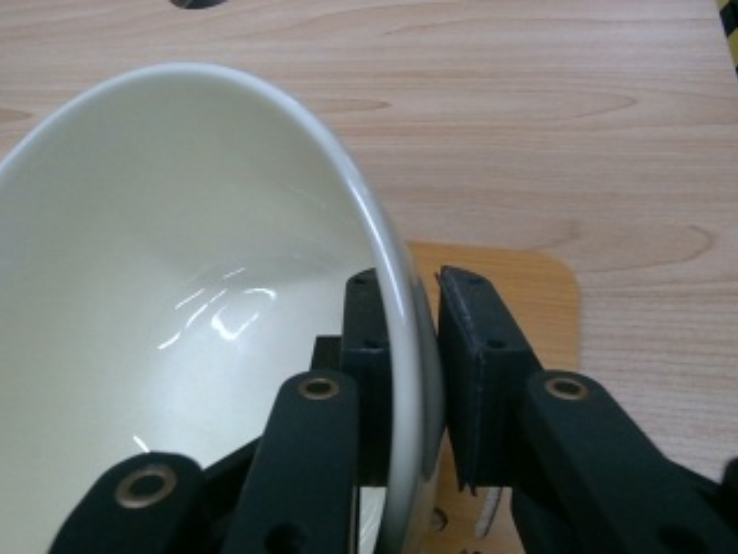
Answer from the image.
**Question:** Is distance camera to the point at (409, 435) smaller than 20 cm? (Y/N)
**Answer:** Y

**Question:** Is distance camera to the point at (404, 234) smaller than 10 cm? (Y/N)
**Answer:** N

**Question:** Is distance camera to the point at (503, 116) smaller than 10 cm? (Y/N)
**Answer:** N

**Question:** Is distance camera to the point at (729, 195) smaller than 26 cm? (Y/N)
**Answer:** Y

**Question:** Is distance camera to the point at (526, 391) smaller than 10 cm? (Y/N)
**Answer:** Y

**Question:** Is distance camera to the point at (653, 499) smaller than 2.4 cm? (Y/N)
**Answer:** N

